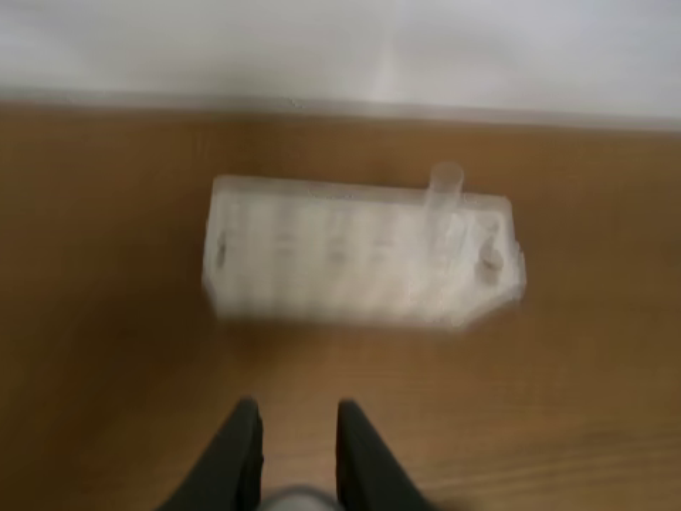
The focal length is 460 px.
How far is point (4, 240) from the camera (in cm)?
33.9
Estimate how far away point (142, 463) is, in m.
0.293
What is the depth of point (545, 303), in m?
0.350
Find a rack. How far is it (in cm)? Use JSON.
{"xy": [336, 270], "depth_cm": 26.1}
